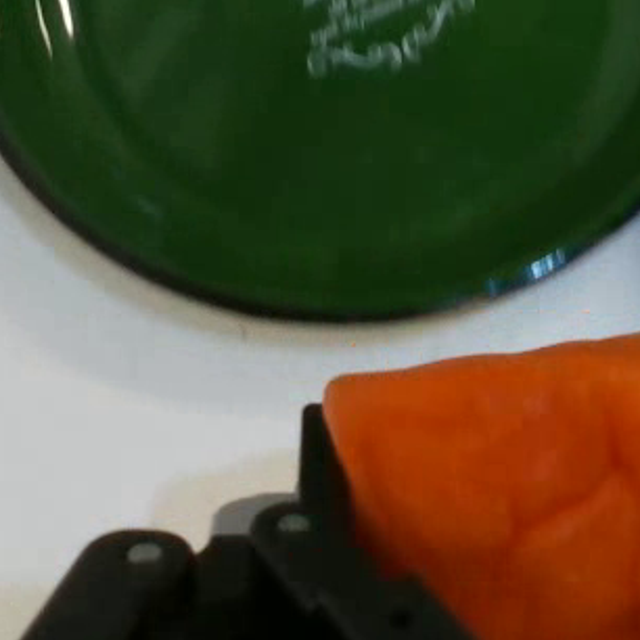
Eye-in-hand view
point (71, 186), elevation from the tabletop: 2 cm.
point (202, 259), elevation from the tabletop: 2 cm.
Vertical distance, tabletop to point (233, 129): 0 cm.
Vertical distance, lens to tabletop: 35 cm.
